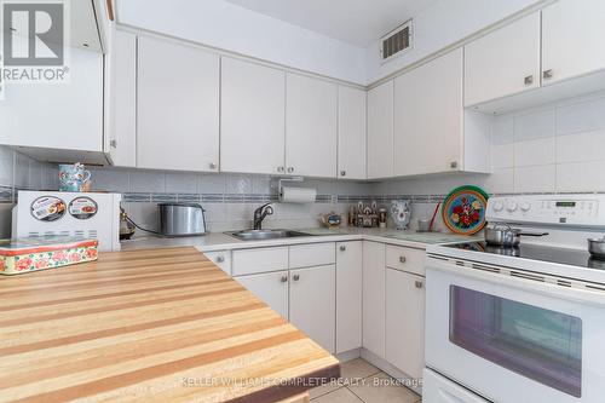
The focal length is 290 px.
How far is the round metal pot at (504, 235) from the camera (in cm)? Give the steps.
Opposite edges: (483, 234), (520, 238)
Real size ≈ 18.6 cm
Apparent size = √((520 - 483)² + (238 - 234)²) = 37 px
Depth = focal length · real size / apparent size = 290 · 18.6 / 37 = 145.8 cm
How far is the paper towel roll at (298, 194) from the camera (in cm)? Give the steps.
Opposite edges: (280, 194), (316, 196)
Real size ≈ 28.5 cm
Apparent size = √((316 - 280)² + (196 - 194)²) = 36 px
Depth = focal length · real size / apparent size = 290 · 28.5 / 36 = 229.6 cm
